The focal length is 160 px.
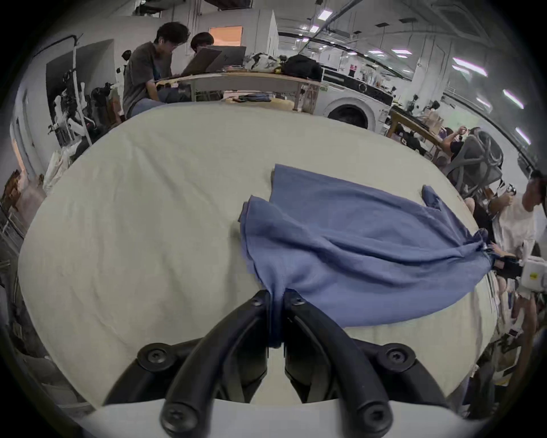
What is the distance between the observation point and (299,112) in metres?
0.714

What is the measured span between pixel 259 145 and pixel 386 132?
1.303m

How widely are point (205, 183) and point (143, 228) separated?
0.126 metres

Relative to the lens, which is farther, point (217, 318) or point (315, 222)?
point (315, 222)

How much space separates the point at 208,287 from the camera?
0.520 feet

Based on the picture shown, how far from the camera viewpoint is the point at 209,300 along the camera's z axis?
0.494 feet

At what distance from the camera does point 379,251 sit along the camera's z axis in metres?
0.183

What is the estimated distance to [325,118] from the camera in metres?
0.706

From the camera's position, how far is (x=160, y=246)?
0.577ft

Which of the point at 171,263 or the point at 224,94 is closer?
the point at 171,263

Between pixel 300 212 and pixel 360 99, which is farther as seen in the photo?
pixel 360 99

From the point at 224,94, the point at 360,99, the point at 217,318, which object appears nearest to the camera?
the point at 217,318

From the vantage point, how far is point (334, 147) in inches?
17.57

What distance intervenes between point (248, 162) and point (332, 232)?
0.706 feet

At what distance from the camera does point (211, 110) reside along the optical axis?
0.574m

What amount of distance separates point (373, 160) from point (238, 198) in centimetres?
46.2

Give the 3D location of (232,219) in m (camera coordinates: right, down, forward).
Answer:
(-0.057, 0.000, 0.220)

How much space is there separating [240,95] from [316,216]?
1745 mm

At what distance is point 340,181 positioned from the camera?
0.279m

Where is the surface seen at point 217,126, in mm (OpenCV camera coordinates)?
(-176, -290, 433)

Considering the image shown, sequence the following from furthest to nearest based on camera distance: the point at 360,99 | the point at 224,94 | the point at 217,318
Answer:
the point at 224,94 > the point at 360,99 > the point at 217,318

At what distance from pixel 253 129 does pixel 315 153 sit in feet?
0.667

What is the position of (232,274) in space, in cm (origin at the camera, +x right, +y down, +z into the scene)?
(-4.7, 6.2, 17.3)
